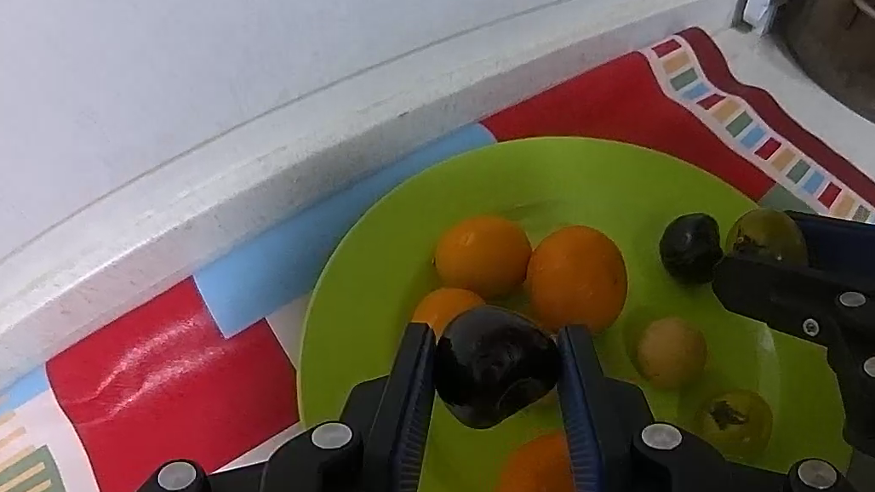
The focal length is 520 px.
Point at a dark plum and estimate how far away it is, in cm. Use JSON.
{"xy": [496, 367], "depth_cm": 10.7}
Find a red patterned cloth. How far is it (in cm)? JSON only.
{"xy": [160, 369], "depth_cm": 17.3}
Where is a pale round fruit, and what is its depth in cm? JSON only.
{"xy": [671, 352], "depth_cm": 17.5}
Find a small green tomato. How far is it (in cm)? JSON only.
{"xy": [736, 417], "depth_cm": 15.2}
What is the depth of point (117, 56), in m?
0.140
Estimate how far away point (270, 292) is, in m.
0.201
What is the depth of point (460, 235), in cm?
19.8
